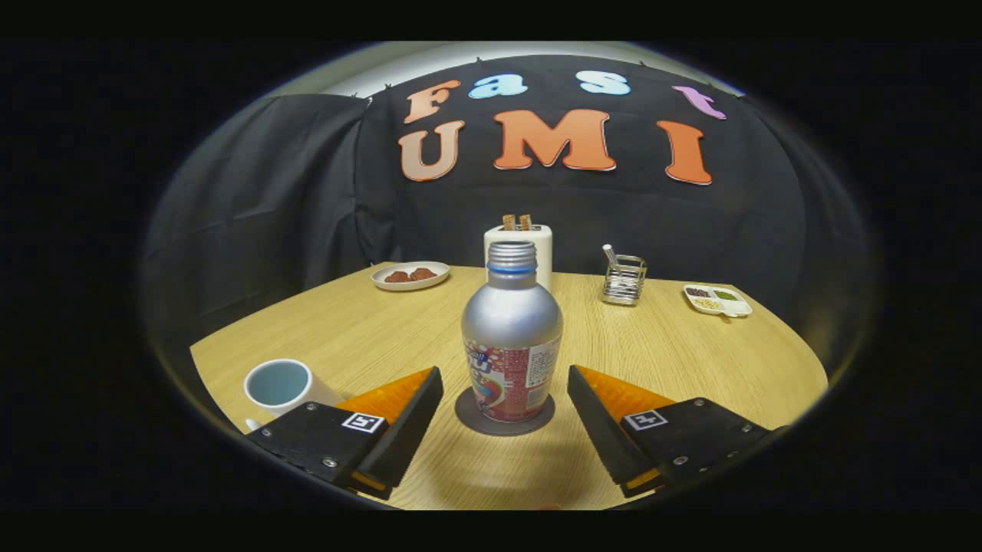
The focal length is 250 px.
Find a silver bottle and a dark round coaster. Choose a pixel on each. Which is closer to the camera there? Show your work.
Silver bottle: at (512, 337), depth ≈ 14.9 cm
Dark round coaster: at (502, 428), depth ≈ 18.4 cm
Depths: 14.9 < 18.4
Closer: silver bottle
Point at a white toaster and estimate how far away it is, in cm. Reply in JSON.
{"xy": [545, 251], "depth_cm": 45.1}
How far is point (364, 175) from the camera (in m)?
0.864
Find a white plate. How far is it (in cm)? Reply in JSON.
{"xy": [410, 275], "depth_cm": 65.4}
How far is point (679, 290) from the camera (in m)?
0.509
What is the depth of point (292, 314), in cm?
42.7
